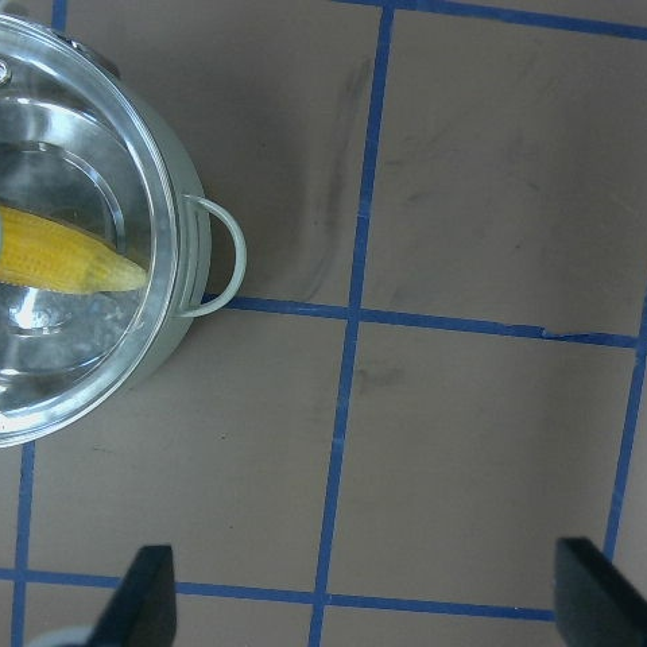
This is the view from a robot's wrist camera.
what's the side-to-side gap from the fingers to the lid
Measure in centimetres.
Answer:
17.4 left
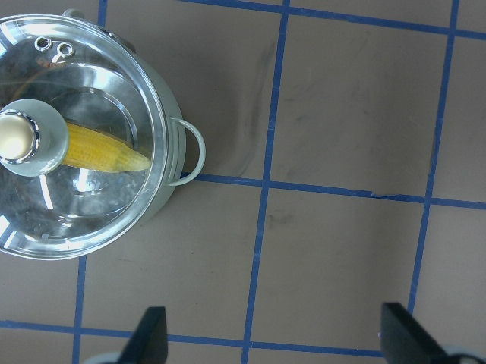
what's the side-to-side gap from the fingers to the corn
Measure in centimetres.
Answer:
16.0 left
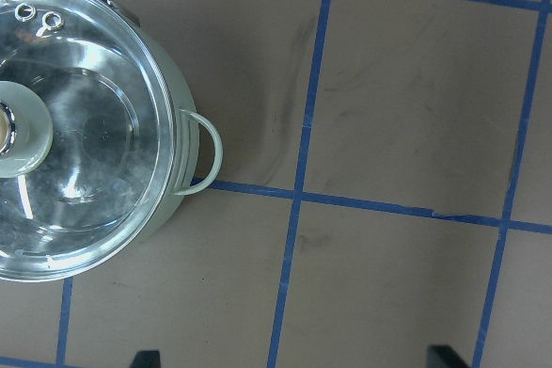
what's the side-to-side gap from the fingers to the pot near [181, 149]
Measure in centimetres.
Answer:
7.5 left
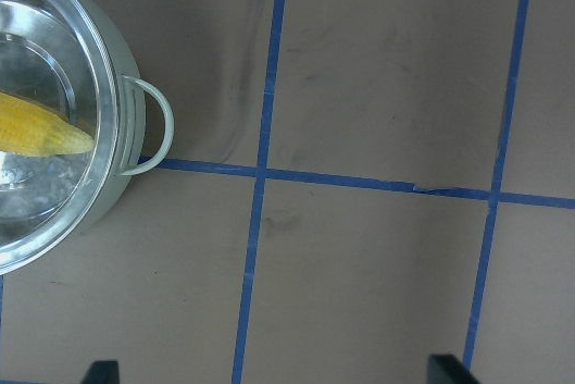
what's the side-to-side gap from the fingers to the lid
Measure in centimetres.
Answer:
20.2 left
